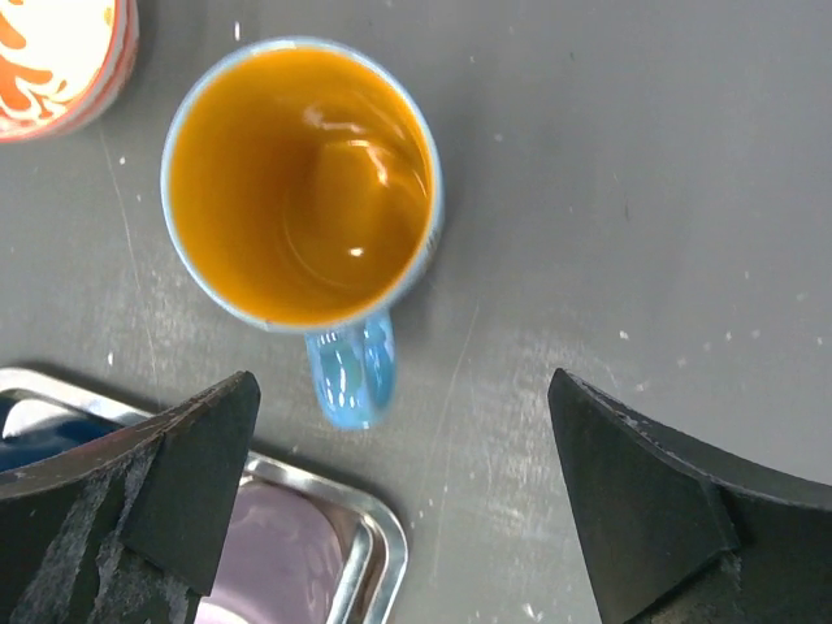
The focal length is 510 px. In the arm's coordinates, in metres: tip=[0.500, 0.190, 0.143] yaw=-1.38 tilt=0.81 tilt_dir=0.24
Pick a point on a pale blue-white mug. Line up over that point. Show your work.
Pale blue-white mug: at (351, 347)
Where the gripper would land: (417, 340)
Gap right in the picture ≈ -0.018 m
Gap up in the picture ≈ 0.009 m
Picture right, in the arm's axes = (cos(yaw), sin(yaw)) = (cos(-1.38), sin(-1.38)) = (0.190, -0.982)
Picture up, in the arm's axes = (-sin(yaw), cos(yaw)) = (0.982, 0.190)
Move = gap right · picture right + gap up · picture up = -0.018 · (0.190, -0.982) + 0.009 · (0.982, 0.190) = (0.005, 0.019) m
Target = tip + move = (0.500, 0.190) + (0.005, 0.019) = (0.505, 0.209) m
Length of the move = √(0.005² + 0.019²) = 0.01965 m
Lined up to begin with (within 0.02 m)? 0.01965 < 0.02, so yes
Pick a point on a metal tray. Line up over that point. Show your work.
Metal tray: at (373, 542)
Where the gripper would land: (417, 340)
Gap right in the picture ≈ -0.023 m
Gap up in the picture ≈ -0.114 m
Picture right, in the arm's axes = (cos(yaw), sin(yaw)) = (cos(-1.38), sin(-1.38)) = (0.190, -0.982)
Picture up, in the arm's axes = (-sin(yaw), cos(yaw)) = (0.982, 0.190)
Move = gap right · picture right + gap up · picture up = -0.023 · (0.190, -0.982) + (-0.114) · (0.982, 0.190) = (-0.116, 0.001) m
Target = tip + move = (0.500, 0.190) + (-0.116, 0.001) = (0.384, 0.191) m
Length of the move = √((-0.116)² + 0.001²) = 0.116 m
Lined up to begin with (within 0.02 m)? 0.116 ≥ 0.02, so no
